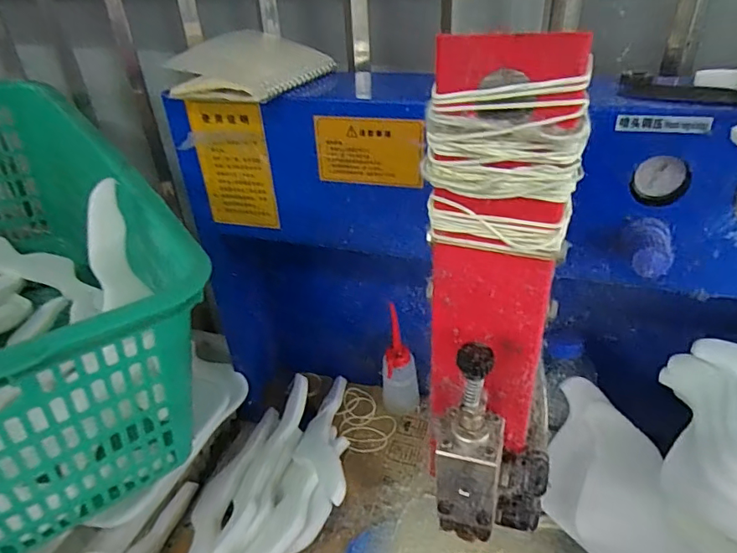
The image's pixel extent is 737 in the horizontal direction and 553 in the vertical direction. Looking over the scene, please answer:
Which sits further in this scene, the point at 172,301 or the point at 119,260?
the point at 119,260

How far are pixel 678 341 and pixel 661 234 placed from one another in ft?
0.73

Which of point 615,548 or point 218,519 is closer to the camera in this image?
point 615,548

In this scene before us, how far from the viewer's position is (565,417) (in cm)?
55.3

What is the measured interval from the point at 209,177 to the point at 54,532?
349 millimetres

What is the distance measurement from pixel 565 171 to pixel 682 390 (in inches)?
14.20

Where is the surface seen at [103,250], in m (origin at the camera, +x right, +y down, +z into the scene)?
(-0.231, -0.022, 0.427)

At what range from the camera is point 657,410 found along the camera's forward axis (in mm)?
549

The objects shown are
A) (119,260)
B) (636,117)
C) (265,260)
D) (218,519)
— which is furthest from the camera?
(265,260)

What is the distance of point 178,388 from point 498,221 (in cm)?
32.5

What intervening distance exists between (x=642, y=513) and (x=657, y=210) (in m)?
0.31

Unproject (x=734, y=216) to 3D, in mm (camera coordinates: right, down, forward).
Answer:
(277, -45, 373)

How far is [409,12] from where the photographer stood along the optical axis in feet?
1.94

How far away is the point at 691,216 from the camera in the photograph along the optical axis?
38.2 cm

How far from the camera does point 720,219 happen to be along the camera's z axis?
0.38 m

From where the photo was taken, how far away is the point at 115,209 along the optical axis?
42.6 cm

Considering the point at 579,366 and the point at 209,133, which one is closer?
the point at 209,133

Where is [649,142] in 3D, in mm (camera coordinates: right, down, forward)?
(209, -100, 365)

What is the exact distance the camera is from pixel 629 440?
0.51m

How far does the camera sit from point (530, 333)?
253mm

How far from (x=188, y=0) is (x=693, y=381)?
25.53 inches

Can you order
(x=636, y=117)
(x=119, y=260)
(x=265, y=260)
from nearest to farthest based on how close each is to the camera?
(x=636, y=117) → (x=119, y=260) → (x=265, y=260)

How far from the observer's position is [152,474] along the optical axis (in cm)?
47.1
